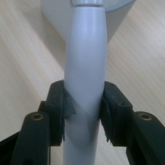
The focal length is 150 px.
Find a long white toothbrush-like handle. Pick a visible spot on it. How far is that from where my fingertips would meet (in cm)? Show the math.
Where the fingertips would meet: at (79, 91), depth ~ 11.2 cm
Long white toothbrush-like handle: at (84, 69), depth ~ 8.3 cm
Forward = object depth - fingertip depth = 8.3 - 11.2 = -2.9 cm
Right of the fingertips ~ 0.0 cm
Down from the fingertips ~ -1.4 cm
Total distance = sqrt(forward**2 + right**2 + down**2) = sqrt((-2.9)**2 + 0.0**2 + (-1.4)**2) = 3.2 cm
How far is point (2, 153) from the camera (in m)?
0.063
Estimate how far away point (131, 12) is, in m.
0.311
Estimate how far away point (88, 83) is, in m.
0.084
